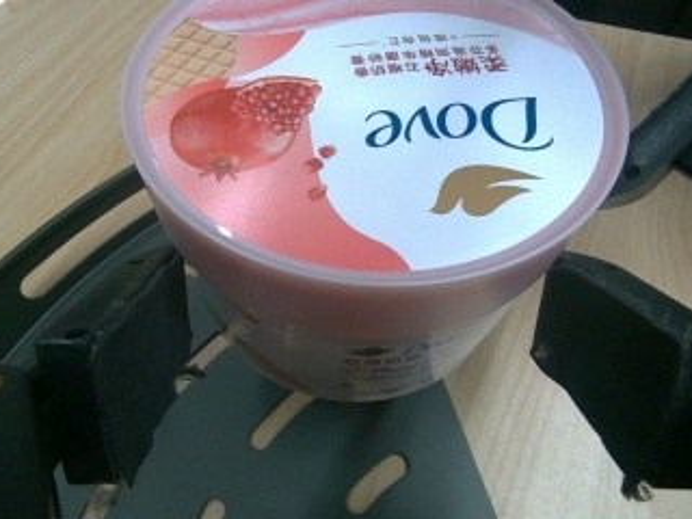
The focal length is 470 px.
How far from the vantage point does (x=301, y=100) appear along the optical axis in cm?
7.9

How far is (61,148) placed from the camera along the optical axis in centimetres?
25.3

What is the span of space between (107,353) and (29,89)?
29.5cm

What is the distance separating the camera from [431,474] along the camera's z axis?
0.16 m

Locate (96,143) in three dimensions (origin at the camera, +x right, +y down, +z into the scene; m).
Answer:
(-0.140, -0.065, 0.254)

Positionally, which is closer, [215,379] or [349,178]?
[349,178]

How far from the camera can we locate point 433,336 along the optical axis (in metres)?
0.08

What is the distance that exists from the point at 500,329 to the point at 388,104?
0.14 metres

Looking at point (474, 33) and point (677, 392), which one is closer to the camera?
point (677, 392)

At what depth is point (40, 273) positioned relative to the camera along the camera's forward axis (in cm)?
19.7

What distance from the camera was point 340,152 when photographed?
0.07 m

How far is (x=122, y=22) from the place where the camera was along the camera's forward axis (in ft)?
1.02

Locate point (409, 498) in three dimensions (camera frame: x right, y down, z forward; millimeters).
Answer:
(21, 81, 160)

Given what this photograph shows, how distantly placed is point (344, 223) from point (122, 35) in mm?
316

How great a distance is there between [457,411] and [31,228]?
8.54 inches

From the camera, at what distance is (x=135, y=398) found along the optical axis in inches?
2.91

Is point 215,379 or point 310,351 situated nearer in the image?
point 310,351
